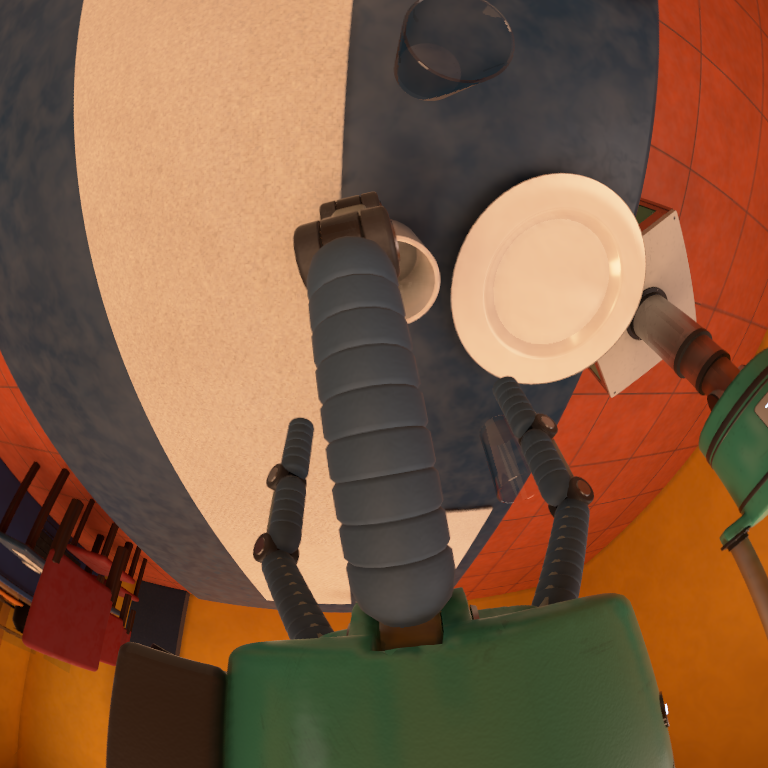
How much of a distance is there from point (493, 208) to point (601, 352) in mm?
248

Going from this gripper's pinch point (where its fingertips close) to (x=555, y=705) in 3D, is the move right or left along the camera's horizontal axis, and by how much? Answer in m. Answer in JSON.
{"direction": "right", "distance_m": 0.018}

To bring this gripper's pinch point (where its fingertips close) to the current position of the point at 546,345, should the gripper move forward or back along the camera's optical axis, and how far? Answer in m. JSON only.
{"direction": "forward", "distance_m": 0.211}

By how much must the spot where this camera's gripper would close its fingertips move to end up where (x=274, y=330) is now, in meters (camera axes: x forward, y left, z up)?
(0.178, 0.123, 0.044)

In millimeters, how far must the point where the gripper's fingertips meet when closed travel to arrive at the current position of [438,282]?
105

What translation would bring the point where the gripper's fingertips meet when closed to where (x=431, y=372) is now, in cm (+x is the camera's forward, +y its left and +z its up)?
(23.4, -5.5, -0.1)

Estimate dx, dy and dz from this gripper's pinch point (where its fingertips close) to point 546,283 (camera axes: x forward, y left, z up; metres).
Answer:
(0.162, -0.179, 0.098)

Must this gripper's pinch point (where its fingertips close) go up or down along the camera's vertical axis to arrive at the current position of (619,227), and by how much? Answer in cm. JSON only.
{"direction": "up", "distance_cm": 15.8}

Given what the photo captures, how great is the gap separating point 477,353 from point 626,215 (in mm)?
242

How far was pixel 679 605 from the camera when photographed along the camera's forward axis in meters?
1.786

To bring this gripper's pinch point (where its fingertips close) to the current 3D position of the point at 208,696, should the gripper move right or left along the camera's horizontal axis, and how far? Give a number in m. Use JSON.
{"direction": "left", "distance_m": 0.034}

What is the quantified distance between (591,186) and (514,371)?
23.6 centimetres

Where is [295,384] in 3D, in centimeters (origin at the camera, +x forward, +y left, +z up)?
(40.1, 10.7, -0.1)

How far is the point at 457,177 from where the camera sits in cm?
27.1

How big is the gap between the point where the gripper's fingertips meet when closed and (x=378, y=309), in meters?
0.127

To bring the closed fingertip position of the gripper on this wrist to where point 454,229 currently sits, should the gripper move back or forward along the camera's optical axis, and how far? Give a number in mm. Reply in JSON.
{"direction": "forward", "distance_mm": 128}

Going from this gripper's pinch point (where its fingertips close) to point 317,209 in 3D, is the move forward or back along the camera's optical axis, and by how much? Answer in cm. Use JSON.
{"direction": "forward", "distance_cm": 10.3}

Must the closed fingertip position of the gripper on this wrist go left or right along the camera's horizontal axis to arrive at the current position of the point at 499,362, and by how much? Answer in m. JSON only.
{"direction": "right", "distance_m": 0.134}

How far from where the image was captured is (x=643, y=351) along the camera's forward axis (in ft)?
3.115

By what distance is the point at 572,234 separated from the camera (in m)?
0.301
